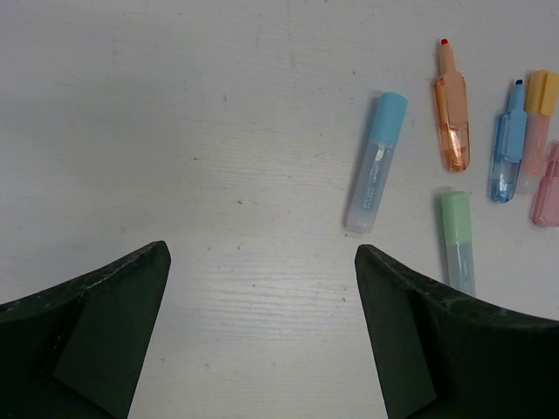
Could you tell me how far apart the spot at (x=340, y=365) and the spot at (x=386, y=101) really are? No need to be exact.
Around 23 cm

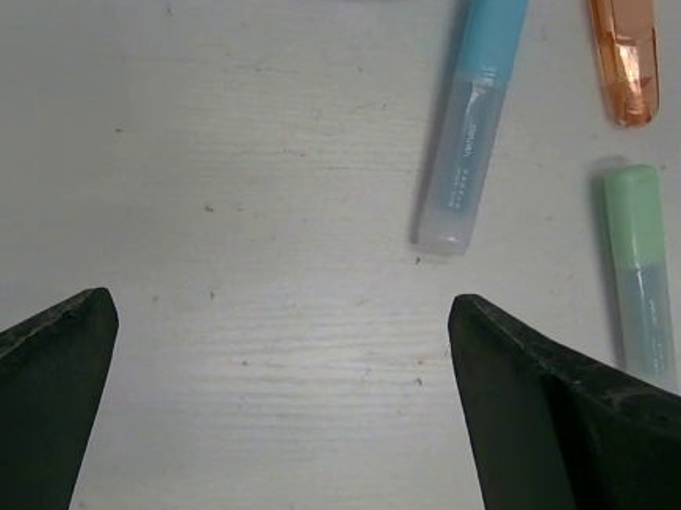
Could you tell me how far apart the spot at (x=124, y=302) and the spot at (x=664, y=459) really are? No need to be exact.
Around 22 cm

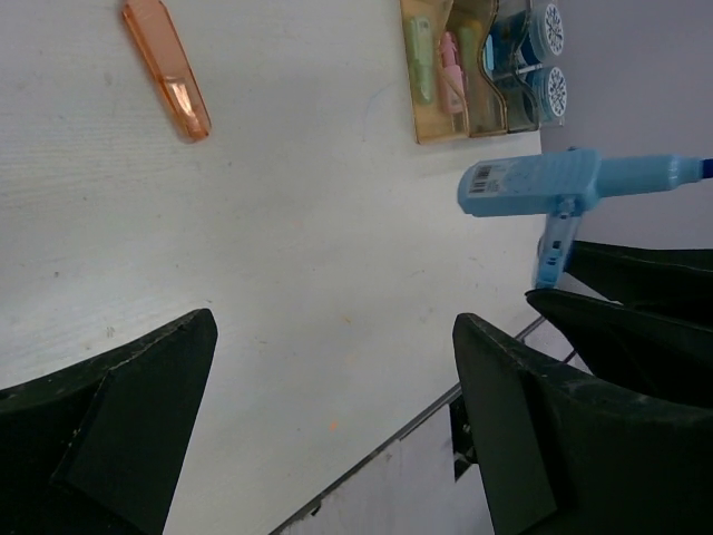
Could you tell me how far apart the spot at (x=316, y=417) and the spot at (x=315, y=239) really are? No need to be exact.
Around 16 cm

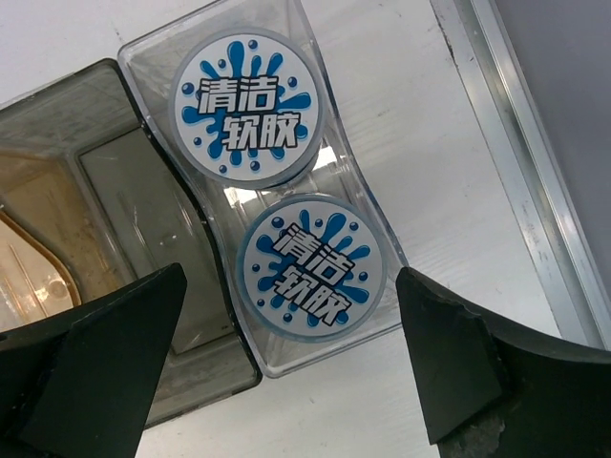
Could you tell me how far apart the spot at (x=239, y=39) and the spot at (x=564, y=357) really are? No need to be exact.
Around 15 cm

